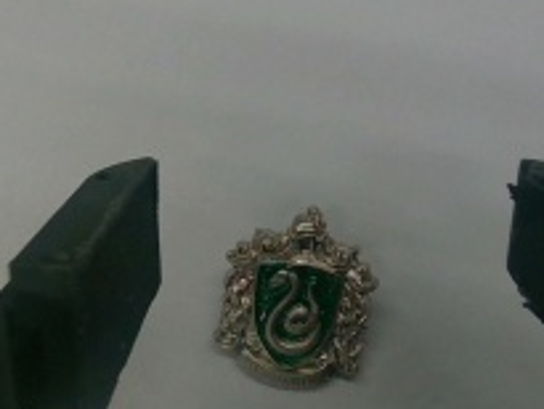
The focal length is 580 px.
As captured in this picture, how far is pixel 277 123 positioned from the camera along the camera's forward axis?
0.497 ft

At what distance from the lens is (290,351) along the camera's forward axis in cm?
13.0

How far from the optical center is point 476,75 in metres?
0.153

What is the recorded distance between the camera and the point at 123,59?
15.8 cm

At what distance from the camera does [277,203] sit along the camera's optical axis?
0.478 feet

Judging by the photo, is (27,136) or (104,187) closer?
(104,187)

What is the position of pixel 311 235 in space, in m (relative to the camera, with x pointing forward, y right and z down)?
(0.127, 0.009, 0.006)

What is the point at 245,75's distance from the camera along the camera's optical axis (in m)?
0.155

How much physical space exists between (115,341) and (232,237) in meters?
0.067

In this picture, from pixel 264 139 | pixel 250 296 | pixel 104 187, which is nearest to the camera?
pixel 104 187

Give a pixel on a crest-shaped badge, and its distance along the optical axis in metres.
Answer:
(298,296), 0.128 metres

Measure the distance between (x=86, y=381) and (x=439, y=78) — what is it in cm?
12.0

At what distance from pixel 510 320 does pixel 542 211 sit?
0.175 feet

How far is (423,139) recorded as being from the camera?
149 millimetres

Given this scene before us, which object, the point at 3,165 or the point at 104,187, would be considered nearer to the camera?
the point at 104,187

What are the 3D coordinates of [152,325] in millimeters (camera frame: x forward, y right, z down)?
(139, -28, 28)

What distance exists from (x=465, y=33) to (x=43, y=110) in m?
0.118

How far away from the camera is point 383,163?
0.147 metres
